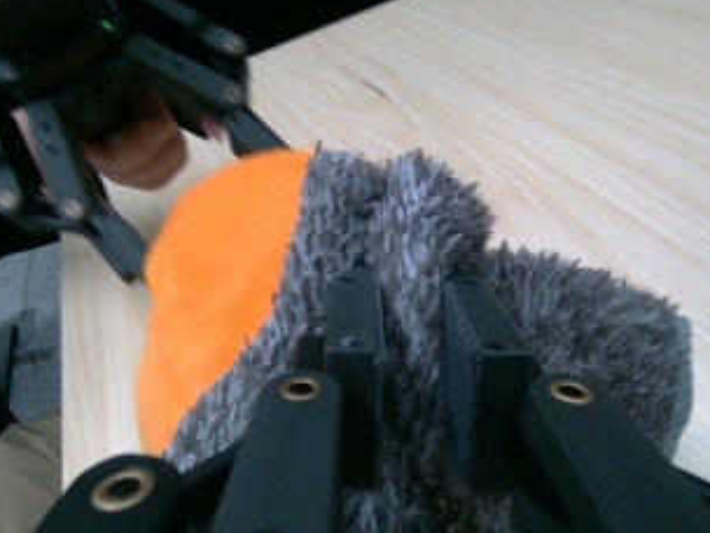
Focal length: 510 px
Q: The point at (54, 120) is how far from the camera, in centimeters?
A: 18.1
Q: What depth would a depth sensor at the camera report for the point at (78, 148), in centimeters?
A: 18.4
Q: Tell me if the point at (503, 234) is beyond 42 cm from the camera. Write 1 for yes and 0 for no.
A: 0
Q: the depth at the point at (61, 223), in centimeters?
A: 17.8
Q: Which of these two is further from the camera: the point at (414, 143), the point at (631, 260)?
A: point at (414, 143)
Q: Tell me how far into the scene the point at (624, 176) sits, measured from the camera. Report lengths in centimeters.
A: 27.4
